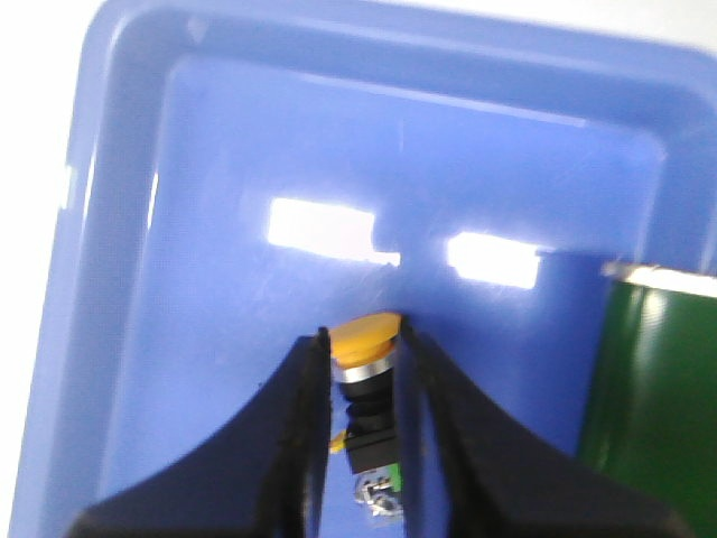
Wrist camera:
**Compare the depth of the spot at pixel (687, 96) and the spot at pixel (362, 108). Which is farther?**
the spot at pixel (362, 108)

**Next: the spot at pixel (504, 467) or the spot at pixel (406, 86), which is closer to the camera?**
the spot at pixel (504, 467)

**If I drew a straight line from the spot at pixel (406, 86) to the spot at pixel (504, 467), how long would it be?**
17.3 centimetres

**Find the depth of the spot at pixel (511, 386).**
22.6 centimetres

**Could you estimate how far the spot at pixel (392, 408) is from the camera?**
15.8 centimetres

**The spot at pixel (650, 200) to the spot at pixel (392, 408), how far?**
13.3 centimetres

